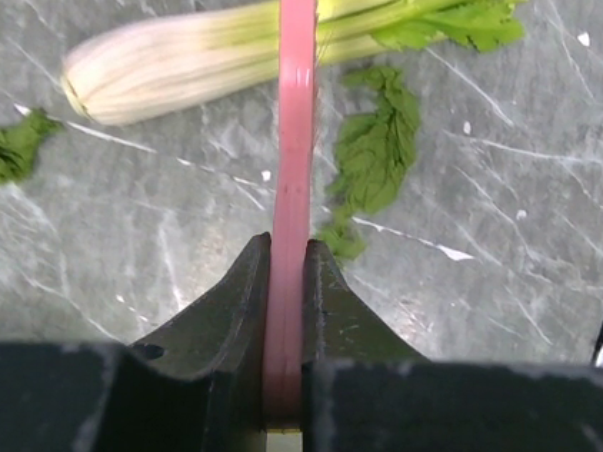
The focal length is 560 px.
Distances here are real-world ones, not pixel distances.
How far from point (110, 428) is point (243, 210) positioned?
0.349 meters

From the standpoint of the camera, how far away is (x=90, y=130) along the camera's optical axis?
37.8 cm

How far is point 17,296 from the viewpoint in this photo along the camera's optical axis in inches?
15.01

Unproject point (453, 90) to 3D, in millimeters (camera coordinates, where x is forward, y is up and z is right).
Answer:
(381, 94, 106)

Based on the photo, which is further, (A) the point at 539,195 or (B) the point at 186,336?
(A) the point at 539,195

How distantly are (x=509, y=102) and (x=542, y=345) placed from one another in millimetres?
171

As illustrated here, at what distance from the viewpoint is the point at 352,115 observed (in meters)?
0.379

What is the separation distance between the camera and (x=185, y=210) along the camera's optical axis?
15.00 inches

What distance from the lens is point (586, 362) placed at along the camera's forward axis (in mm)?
390

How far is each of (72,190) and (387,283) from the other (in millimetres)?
223

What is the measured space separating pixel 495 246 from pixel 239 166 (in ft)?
0.606

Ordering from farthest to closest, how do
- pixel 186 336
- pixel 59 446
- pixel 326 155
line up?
pixel 326 155
pixel 186 336
pixel 59 446

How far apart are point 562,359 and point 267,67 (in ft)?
0.930

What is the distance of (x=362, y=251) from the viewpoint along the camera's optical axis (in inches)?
14.86

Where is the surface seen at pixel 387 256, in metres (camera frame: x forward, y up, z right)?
(0.384, -0.021, 0.059)

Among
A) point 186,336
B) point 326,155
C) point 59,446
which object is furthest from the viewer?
point 326,155

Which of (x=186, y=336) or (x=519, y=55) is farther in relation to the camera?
(x=519, y=55)

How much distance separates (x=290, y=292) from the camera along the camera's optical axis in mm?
108

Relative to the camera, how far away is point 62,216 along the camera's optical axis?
38.0 cm

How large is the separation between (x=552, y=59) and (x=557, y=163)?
74 millimetres

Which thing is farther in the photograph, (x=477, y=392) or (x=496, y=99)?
(x=496, y=99)

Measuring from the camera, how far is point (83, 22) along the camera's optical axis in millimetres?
375

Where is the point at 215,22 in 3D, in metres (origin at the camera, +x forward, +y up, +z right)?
(0.341, 0.127, -0.054)
